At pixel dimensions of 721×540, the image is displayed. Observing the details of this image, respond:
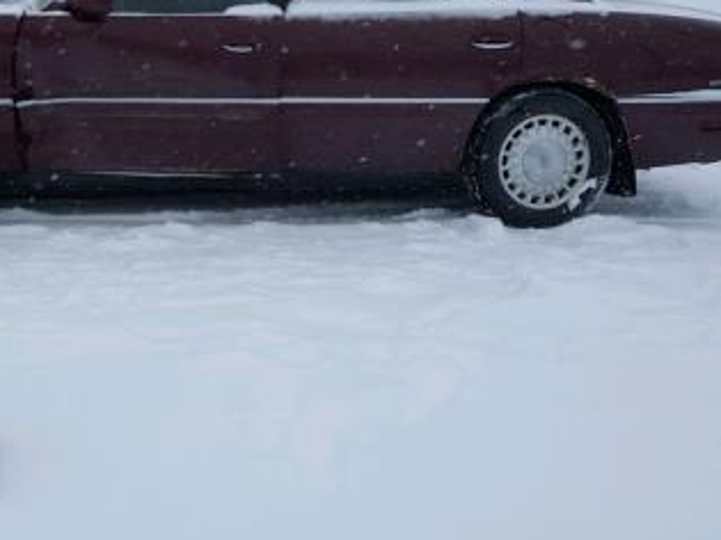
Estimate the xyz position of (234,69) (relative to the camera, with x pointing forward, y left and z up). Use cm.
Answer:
(514, 53, 84)

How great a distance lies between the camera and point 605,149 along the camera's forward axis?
5691 mm

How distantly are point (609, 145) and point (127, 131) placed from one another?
219 centimetres

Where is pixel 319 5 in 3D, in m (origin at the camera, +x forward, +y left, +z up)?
(5.26, 0.17, 1.13)

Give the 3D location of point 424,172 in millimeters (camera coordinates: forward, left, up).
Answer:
(5563, -284, 435)

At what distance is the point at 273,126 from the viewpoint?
525 cm

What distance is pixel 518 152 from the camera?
5.60 metres

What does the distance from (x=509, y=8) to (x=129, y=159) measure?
1811mm

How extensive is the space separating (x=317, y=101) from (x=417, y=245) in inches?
29.6

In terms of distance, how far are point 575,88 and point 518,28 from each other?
1.35 feet

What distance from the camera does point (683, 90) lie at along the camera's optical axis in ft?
18.9

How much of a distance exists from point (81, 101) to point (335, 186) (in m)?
1.20

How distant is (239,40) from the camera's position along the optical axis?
513 cm

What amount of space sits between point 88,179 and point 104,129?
0.23 m

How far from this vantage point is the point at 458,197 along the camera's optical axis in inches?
246

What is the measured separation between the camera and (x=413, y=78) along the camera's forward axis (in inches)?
212

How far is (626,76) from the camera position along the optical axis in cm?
566

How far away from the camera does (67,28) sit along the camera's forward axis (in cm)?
492
